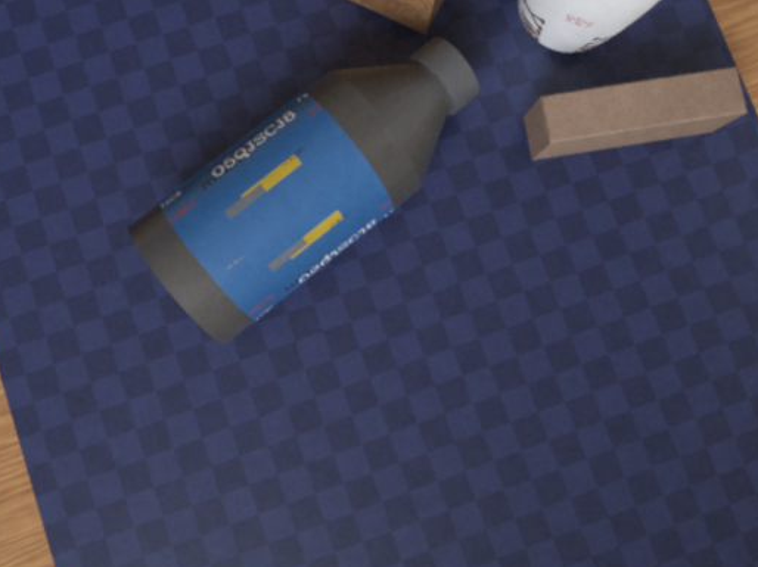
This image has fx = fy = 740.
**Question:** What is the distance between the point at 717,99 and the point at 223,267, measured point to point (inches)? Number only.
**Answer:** 8.3

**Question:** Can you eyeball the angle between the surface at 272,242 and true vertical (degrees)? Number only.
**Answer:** 62

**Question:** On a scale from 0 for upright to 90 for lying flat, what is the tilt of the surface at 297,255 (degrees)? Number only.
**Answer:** 40

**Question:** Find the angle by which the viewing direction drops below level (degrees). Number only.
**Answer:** 86

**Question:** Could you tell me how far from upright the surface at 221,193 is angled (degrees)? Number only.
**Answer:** 68

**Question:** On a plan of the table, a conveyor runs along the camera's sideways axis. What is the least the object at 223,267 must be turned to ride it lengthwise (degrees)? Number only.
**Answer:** 39

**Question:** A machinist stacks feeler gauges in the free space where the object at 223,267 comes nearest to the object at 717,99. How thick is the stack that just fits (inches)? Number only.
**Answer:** 1.0

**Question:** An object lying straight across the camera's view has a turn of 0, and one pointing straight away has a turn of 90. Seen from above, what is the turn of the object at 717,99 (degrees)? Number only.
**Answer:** 9

